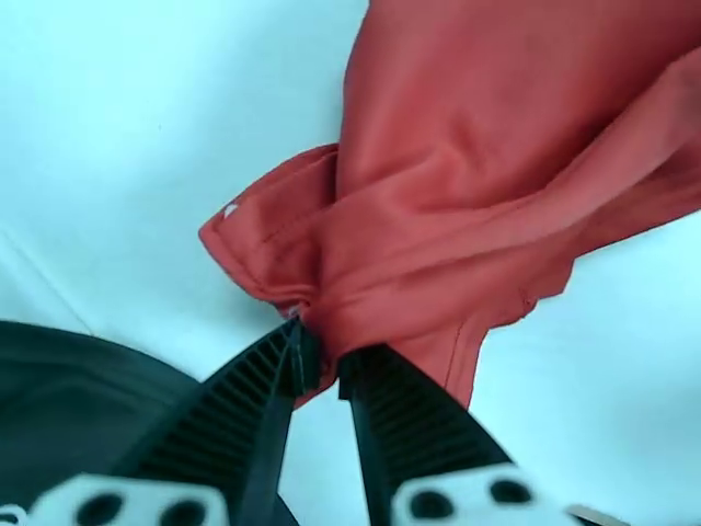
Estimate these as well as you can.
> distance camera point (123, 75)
18.2 cm.
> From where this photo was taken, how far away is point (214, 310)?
21.9 cm.
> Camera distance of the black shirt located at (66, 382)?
20.5 cm.
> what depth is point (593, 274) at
20.7 cm.
